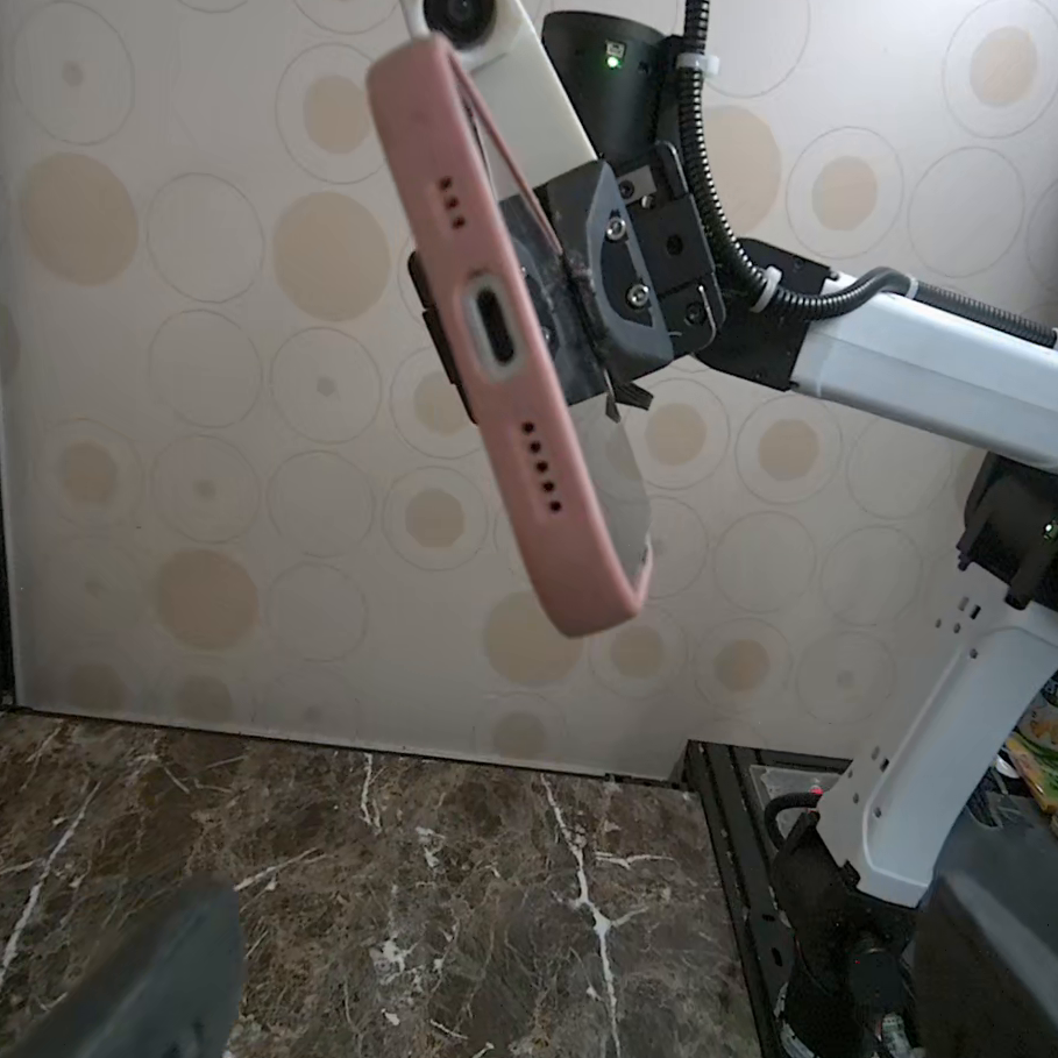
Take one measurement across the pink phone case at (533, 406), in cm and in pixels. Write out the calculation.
True size ≈ 6.9 cm
Edges: (410, 43), (609, 628)
Size in the image = √((609 − 410)² + (628 − 43)²) = 618 px
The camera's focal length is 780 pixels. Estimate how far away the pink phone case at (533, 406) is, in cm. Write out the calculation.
Depth = focal length × true size ÷ size in the image = 780 × 6.9 ÷ 618 = 8.7 cm
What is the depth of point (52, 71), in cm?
66.2
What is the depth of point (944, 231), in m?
0.706
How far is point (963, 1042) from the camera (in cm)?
8.4
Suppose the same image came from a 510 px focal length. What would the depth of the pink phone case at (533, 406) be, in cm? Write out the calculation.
Depth = focal length × true size ÷ size in the image = 510 × 6.9 ÷ 618 = 5.7 cm
